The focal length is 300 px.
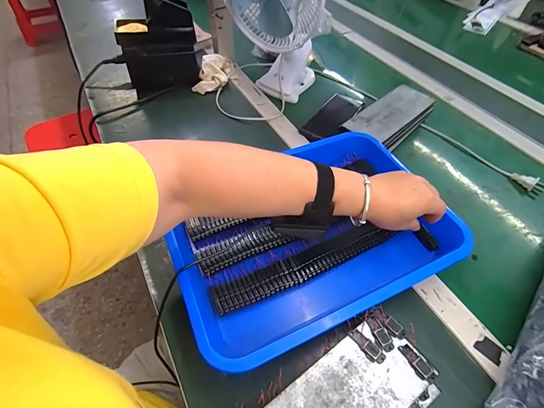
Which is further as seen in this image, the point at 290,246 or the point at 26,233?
the point at 290,246

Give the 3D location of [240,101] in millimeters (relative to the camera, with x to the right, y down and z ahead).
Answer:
(-69, -223, 664)

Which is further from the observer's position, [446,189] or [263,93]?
[263,93]

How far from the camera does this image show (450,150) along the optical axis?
581 mm

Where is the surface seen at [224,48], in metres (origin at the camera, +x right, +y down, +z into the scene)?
(-0.120, -0.396, 0.777)

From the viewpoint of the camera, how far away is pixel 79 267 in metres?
0.22

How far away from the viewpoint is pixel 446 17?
3.774 feet

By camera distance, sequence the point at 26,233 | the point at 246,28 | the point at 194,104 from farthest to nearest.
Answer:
1. the point at 194,104
2. the point at 246,28
3. the point at 26,233

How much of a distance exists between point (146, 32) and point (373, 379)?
70.3cm

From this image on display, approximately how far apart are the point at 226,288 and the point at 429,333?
24.6 cm

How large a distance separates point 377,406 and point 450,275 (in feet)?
0.73

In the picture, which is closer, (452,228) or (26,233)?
(26,233)

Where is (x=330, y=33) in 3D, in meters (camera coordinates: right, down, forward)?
(0.157, -0.458, 0.814)

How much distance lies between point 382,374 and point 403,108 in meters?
0.48

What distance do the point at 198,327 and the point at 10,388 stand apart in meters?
0.17

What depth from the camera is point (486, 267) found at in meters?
0.41

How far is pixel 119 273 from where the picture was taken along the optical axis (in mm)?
1255

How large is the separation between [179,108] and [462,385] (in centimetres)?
66.5

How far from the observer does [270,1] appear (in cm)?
51.5

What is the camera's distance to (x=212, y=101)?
65.8 cm

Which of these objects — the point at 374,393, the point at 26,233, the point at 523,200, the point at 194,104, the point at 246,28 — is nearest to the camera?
the point at 26,233

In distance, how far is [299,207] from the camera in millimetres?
326

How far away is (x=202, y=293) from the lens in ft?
1.19
